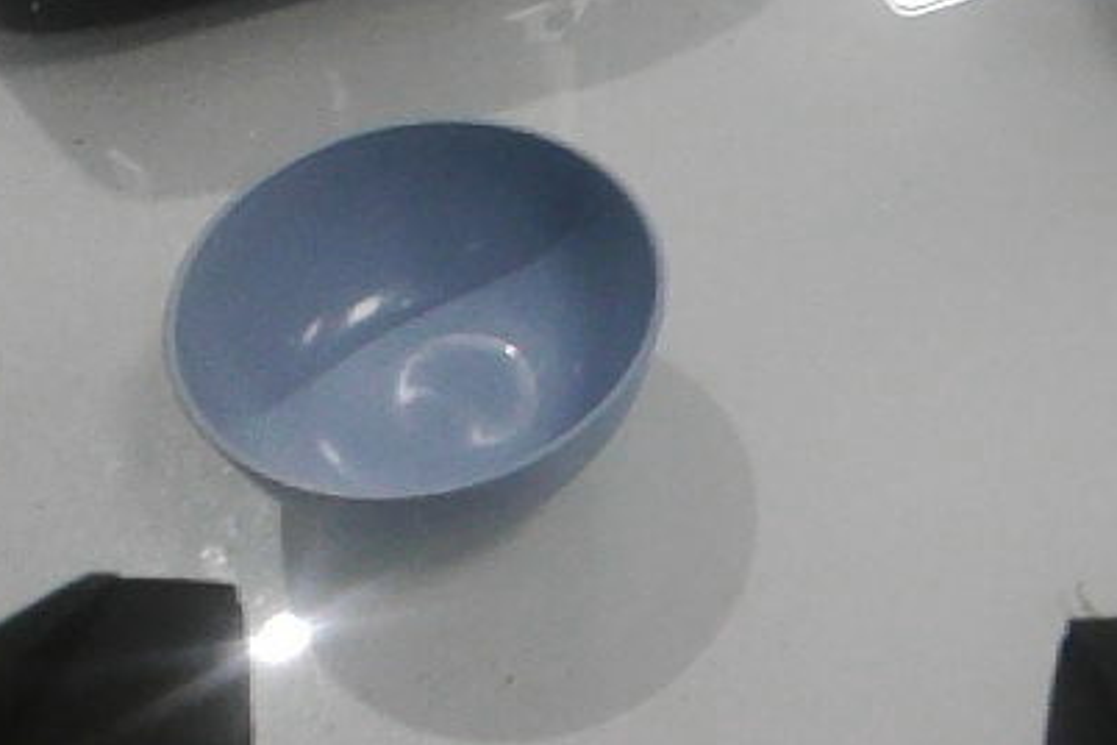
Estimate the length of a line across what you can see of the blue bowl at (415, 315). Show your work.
Physical span ≈ 13.3 cm
Opposite edges: (170, 311), (659, 311)
Apparent span = 659 - 170 = 489 px
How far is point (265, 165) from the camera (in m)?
0.485
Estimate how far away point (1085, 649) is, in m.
0.101
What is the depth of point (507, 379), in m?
0.421
